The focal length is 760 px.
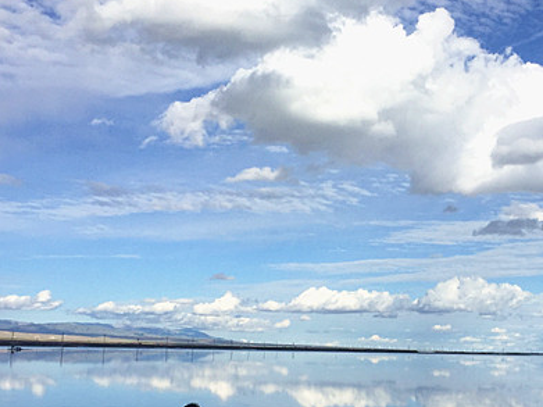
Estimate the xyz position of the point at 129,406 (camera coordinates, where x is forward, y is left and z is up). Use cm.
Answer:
(4050, 734, -1069)

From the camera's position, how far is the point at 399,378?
2879 inches

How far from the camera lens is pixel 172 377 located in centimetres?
6889

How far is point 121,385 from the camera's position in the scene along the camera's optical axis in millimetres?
55844

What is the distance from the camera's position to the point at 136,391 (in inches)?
2003

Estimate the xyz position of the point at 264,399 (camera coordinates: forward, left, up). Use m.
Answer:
(45.70, 0.40, -11.87)

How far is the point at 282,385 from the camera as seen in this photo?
59214mm

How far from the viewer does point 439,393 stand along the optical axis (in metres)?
50.7

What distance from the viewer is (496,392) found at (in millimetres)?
53025

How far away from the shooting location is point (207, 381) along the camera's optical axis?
63.6 m

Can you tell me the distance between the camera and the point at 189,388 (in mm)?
54599
